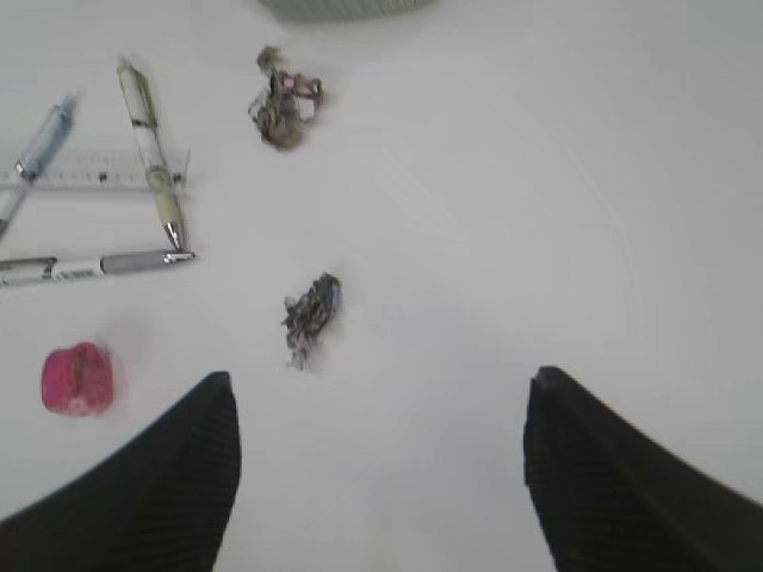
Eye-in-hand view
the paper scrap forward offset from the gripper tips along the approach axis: 178mm
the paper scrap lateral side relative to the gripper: left
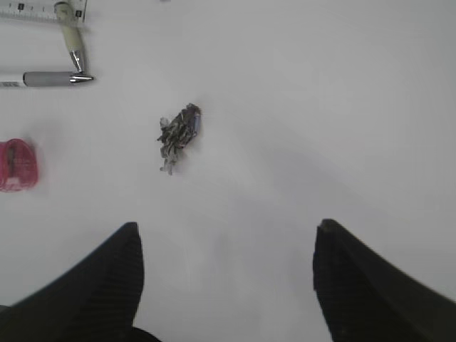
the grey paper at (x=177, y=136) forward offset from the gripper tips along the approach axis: 148mm
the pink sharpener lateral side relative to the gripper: left
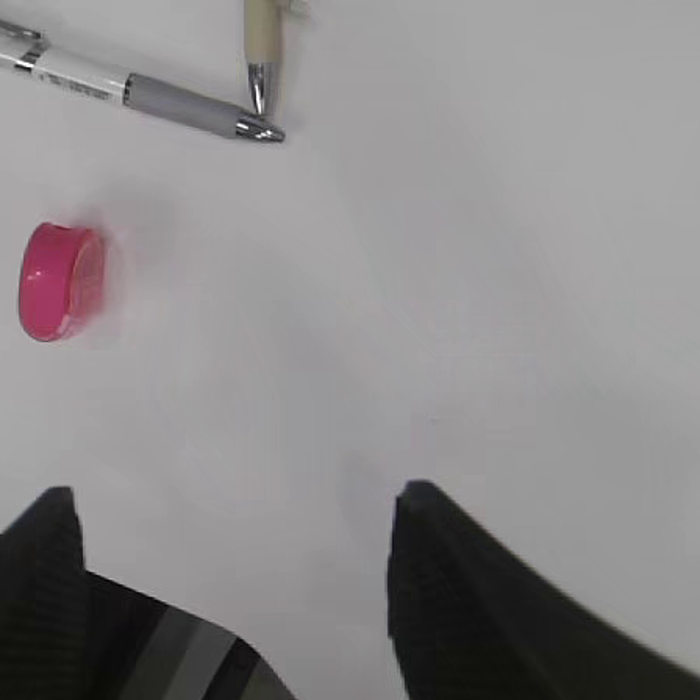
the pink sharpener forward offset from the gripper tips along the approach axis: 147mm
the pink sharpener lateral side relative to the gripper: left
